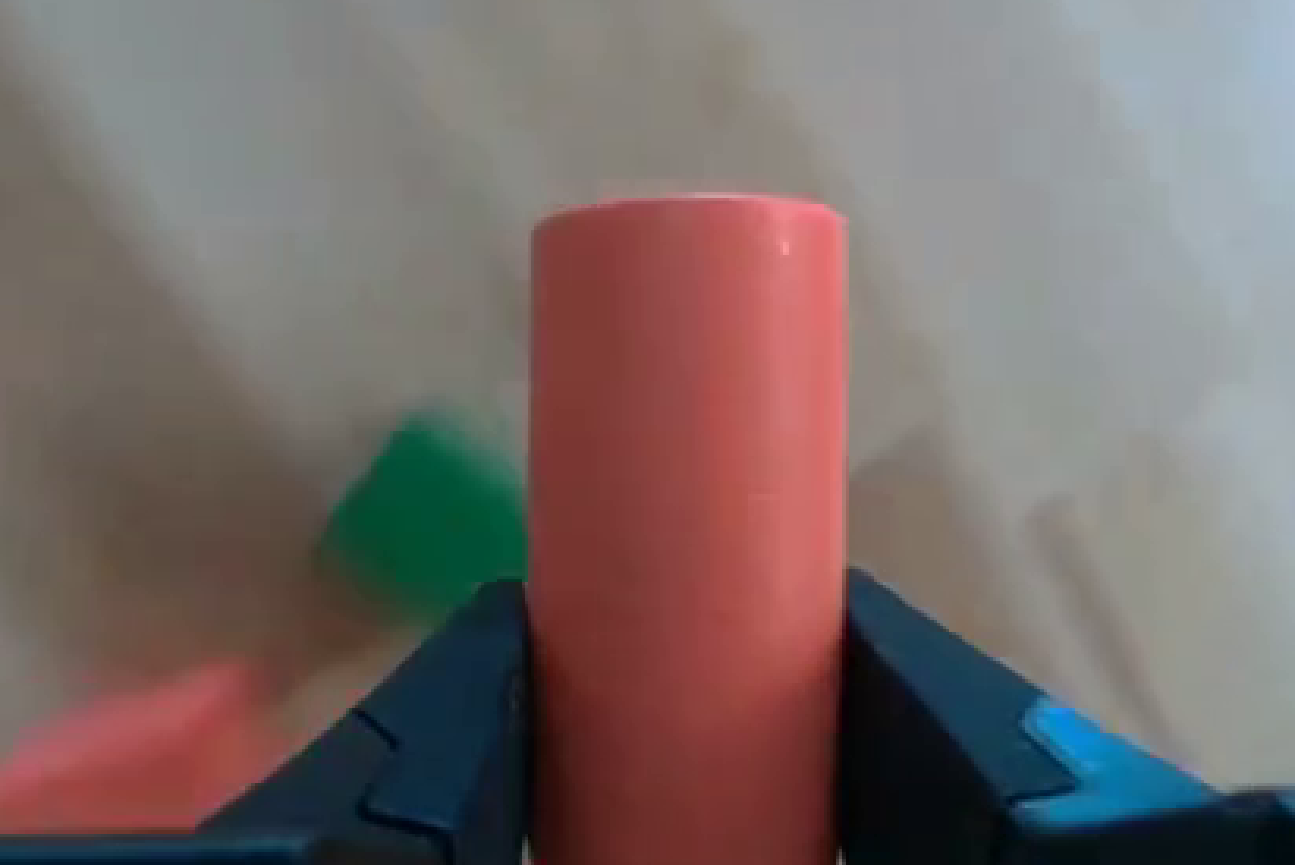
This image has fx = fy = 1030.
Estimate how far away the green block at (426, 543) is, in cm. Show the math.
True size: about 2.5 cm
Edge pixels: (383, 600), (494, 456)
Size in the image = sqrt((494 - 383)^2 + (600 - 456)^2) = 182 px
Depth = focal length * true size / size in the image = 1030 * 2.5 / 182 = 14.1 cm
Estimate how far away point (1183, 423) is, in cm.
17.0
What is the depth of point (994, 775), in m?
0.065
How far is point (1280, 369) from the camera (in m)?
0.172
